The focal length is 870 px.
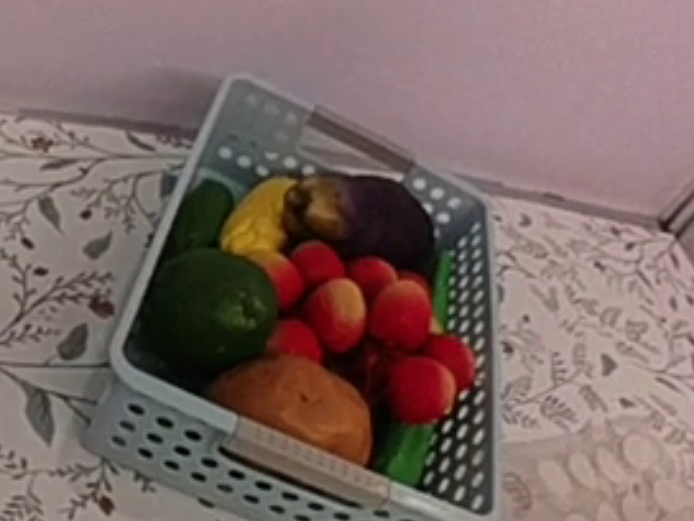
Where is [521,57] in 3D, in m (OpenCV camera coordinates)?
(0.156, -0.178, 0.748)

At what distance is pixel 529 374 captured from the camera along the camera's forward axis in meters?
0.66

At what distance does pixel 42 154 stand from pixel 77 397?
198mm

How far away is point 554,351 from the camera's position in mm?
698

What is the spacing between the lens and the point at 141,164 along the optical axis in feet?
1.98

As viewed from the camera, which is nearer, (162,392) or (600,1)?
(162,392)

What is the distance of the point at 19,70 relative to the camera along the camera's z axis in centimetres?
57.4

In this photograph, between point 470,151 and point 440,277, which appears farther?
point 470,151

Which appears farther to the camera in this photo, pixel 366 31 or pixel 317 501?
pixel 366 31

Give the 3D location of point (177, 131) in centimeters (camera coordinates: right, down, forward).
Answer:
(-12.8, -10.0, 65.3)

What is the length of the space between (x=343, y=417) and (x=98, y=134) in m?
0.31

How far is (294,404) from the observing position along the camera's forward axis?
0.41 m

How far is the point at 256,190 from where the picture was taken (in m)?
0.57

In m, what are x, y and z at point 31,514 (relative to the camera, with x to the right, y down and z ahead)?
(-0.149, 0.121, 0.384)

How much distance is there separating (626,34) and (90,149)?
497 millimetres

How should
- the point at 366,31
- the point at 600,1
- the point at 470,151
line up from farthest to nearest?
the point at 470,151
the point at 600,1
the point at 366,31

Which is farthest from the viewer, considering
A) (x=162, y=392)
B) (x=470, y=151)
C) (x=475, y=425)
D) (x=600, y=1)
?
(x=470, y=151)

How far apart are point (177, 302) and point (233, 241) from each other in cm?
12.4

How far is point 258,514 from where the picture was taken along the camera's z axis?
17.15 inches

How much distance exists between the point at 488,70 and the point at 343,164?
0.21 metres

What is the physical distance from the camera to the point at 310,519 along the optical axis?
1.419 feet

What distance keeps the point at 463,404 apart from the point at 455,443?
2.6 centimetres

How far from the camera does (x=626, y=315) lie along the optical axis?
802 millimetres
